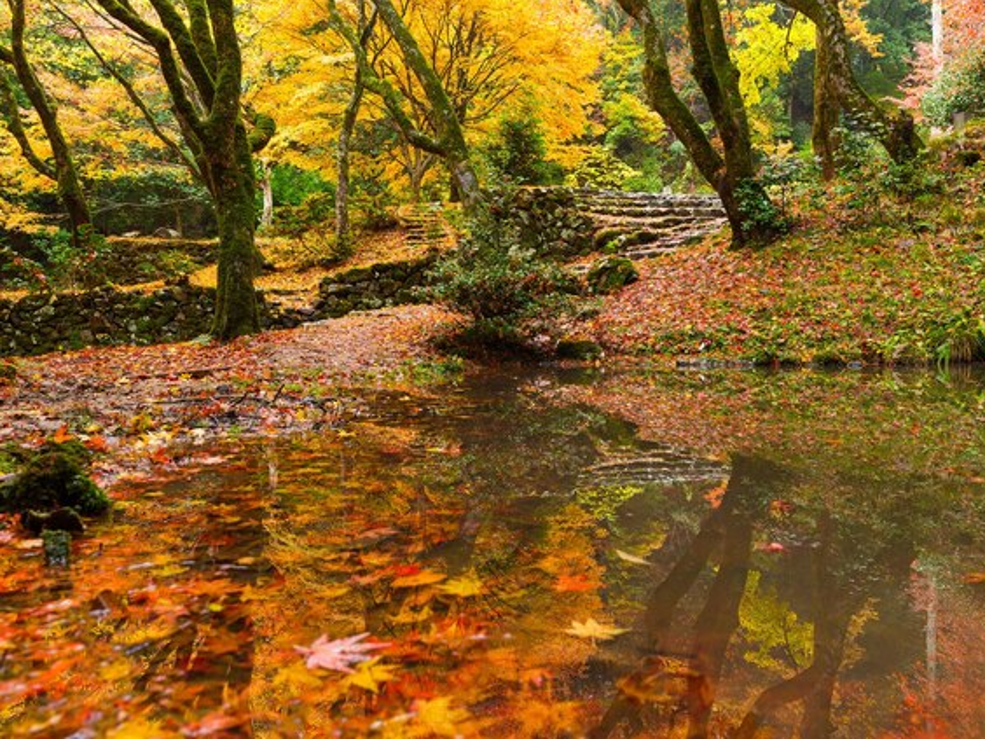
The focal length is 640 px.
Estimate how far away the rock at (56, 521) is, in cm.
241.6
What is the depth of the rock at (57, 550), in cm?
216.8
